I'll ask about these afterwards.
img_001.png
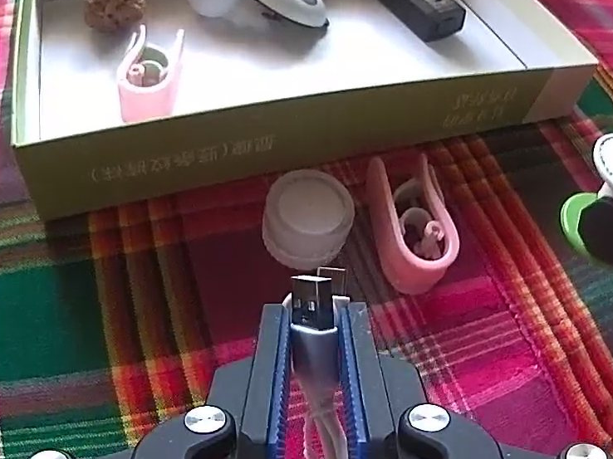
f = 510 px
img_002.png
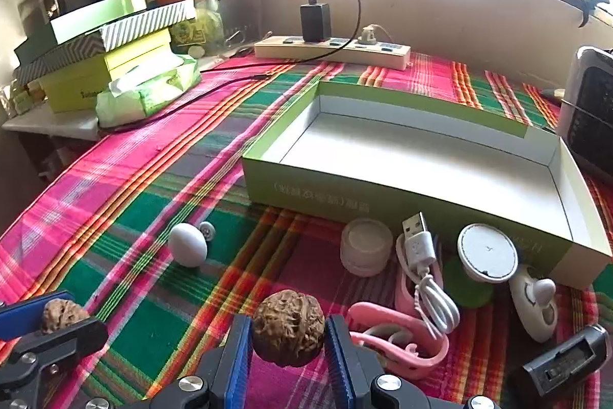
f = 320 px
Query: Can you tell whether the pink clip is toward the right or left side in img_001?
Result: right
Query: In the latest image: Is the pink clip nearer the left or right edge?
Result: right
